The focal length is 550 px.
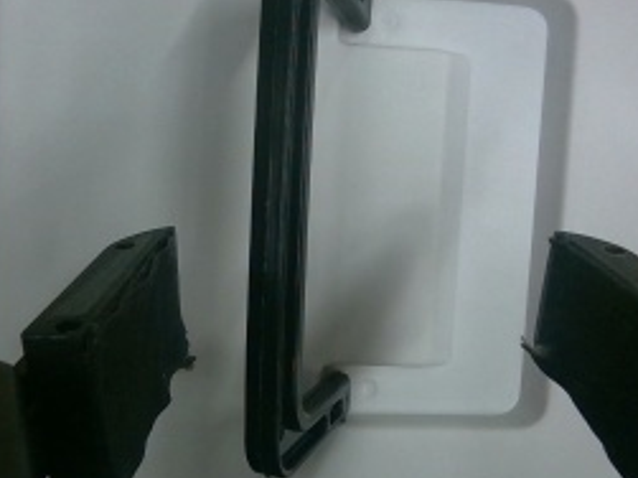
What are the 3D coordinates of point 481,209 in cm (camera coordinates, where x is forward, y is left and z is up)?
(14.9, -4.4, 0.8)

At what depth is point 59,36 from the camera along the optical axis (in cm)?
13.7

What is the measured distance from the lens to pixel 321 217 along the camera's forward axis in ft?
0.47

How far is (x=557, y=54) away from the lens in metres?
0.15

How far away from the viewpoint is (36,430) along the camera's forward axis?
6.7 cm

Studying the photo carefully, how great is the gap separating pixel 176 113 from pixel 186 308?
0.166ft

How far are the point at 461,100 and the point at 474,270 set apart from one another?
4.5cm

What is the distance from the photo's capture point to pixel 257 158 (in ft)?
0.32

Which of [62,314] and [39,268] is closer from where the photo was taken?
[62,314]

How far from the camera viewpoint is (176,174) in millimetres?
141

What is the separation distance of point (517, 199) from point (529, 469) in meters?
0.07

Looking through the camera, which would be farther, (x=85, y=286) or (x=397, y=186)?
(x=397, y=186)

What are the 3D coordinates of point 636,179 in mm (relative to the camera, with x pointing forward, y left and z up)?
(151, -86, 16)

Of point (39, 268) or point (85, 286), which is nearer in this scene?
point (85, 286)

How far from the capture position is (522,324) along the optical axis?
151mm

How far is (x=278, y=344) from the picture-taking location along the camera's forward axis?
98 millimetres

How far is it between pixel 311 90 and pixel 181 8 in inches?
2.29

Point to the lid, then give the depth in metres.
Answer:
[115,97], 0.139 metres
